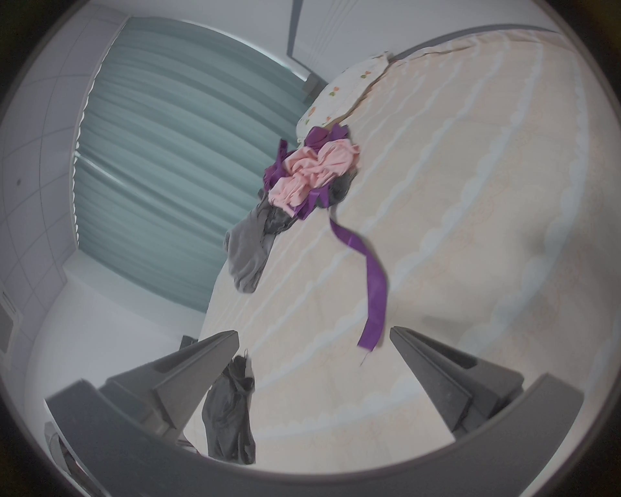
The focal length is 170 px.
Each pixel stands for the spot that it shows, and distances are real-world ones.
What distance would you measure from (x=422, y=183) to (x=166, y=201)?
2.015 m

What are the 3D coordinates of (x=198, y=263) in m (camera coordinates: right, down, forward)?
(-1.388, 0.184, 1.844)

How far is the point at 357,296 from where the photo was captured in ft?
0.527

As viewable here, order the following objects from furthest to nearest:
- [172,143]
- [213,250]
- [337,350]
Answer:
[213,250]
[172,143]
[337,350]

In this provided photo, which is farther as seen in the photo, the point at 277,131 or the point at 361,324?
the point at 277,131

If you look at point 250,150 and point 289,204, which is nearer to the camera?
point 289,204

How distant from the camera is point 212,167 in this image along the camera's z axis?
1290 millimetres

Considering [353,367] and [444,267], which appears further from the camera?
[353,367]

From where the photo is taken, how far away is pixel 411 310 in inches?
4.34

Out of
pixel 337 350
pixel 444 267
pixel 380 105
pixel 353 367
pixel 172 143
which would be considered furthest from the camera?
pixel 172 143

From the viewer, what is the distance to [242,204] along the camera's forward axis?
1.547 meters

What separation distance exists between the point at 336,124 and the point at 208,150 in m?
1.378

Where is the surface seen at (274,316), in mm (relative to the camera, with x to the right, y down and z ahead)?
(-63, 118, 280)

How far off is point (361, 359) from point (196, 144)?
175.7 cm

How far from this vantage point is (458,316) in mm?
81

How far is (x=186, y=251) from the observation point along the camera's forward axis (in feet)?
5.634

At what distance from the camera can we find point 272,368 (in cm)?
21.7

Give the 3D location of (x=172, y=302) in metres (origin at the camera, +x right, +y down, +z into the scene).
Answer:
(-2.172, 0.838, 2.131)

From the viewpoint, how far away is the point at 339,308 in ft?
0.566

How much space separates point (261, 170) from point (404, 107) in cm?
140.0

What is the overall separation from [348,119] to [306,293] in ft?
1.726

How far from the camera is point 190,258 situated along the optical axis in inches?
69.97

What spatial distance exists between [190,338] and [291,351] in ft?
9.156
